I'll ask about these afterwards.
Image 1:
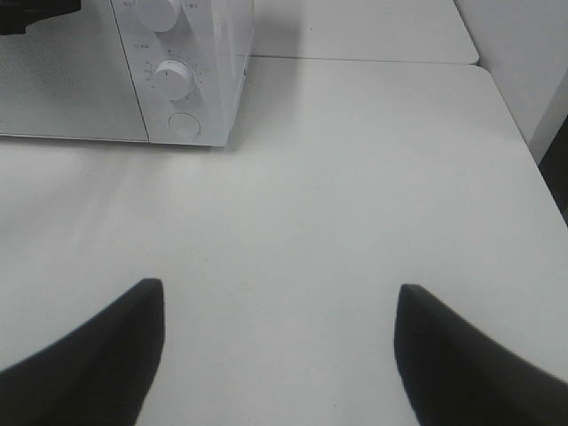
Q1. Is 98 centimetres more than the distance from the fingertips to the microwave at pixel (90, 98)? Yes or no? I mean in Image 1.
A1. yes

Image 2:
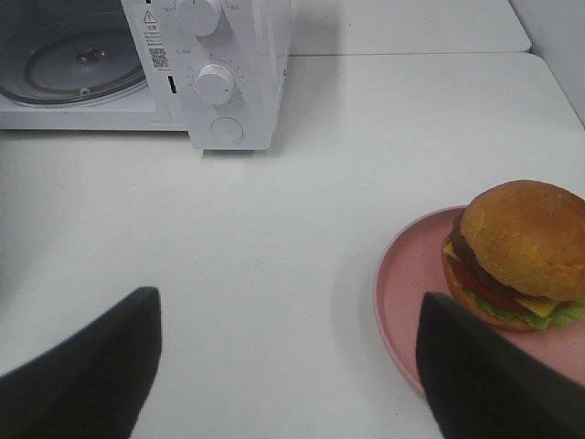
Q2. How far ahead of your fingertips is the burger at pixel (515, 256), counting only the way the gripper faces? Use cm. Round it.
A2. 18 centimetres

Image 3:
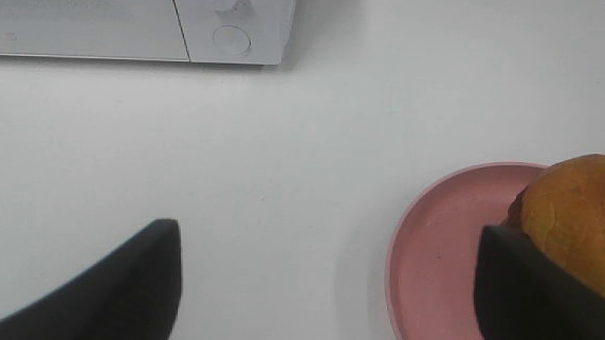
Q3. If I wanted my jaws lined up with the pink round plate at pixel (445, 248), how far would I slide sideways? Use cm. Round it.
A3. right by 9 centimetres

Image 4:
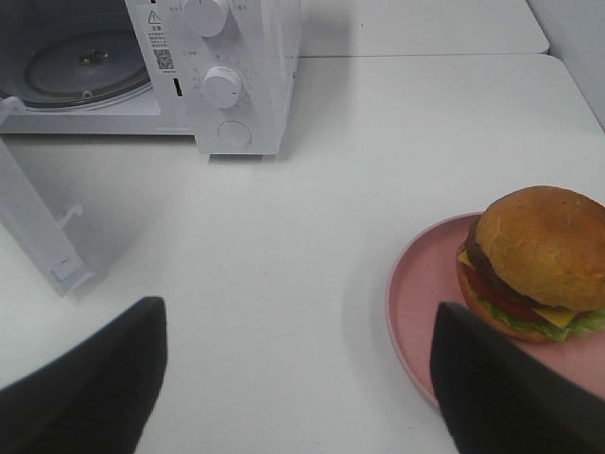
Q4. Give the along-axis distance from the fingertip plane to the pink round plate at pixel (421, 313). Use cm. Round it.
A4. 23 centimetres

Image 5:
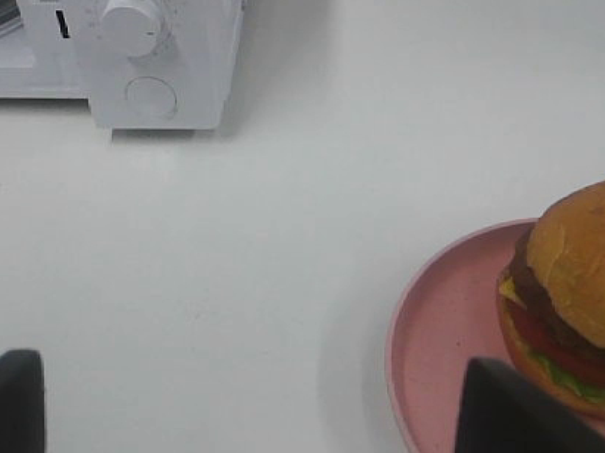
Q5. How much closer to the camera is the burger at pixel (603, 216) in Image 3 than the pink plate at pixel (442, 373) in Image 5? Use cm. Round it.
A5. 10 centimetres

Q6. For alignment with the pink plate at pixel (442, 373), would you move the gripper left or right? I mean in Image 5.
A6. right

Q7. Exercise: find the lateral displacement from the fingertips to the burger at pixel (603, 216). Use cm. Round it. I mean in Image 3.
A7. right by 15 centimetres

